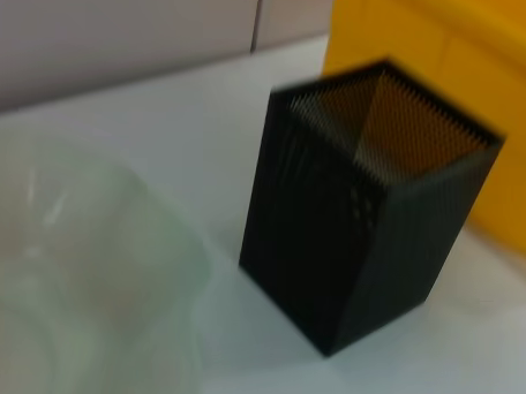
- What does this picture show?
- A black mesh pen holder stands on a white surface, with a pale translucent object on the left and something yellow behind it on the right.
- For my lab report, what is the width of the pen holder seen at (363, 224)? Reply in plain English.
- Edge to edge, the pen holder seen at (363, 224) spans 0.10 m.
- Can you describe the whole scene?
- The photo is a blurry close-up of a white surface with a square black mesh holder standing on it. A pale, greenish-white translucent object fills the lower left, and a large yellow object is at the upper right. A light grey surface runs along the back.
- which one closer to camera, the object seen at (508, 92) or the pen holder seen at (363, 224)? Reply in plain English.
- Of the object seen at (508, 92) and the pen holder seen at (363, 224), the camera is closer to the pen holder.
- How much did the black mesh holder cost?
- I can't tell its price from the photo.
